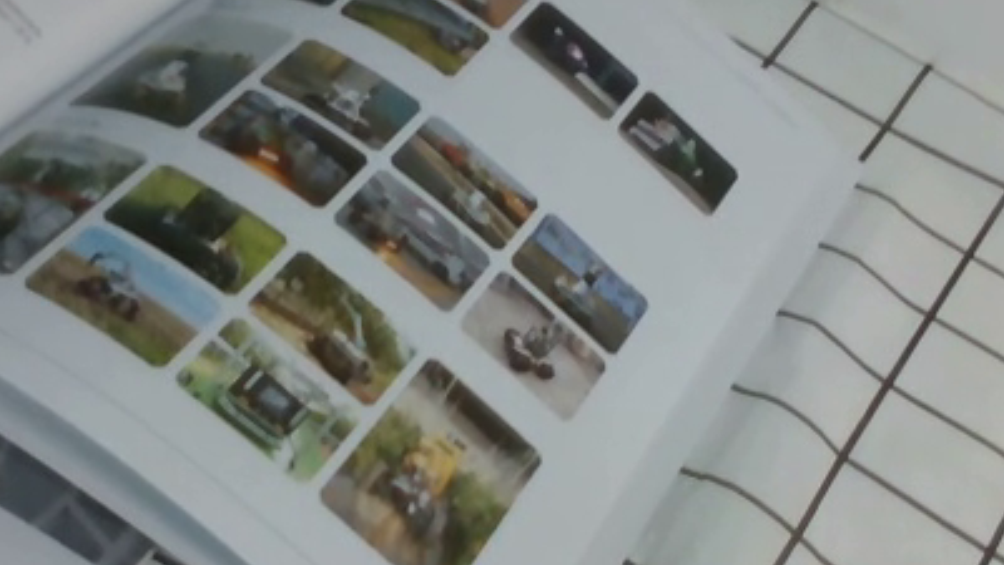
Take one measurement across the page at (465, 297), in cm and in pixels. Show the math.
Physical size ≈ 19.5 cm
Edges: (111, 66), (687, 442)
Apparent size = √((687 - 111)² + (442 - 66)²) = 688 px
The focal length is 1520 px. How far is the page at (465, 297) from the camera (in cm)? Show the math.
Depth = focal length × physical size / apparent size = 1520 × 19.5 / 688 = 43.1 cm
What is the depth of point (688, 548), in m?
0.40
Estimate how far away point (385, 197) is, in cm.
41.5
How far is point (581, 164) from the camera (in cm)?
45.9
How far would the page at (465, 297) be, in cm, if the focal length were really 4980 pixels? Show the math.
Depth = focal length × physical size / apparent size = 4980 × 19.5 / 688 = 141.1 cm
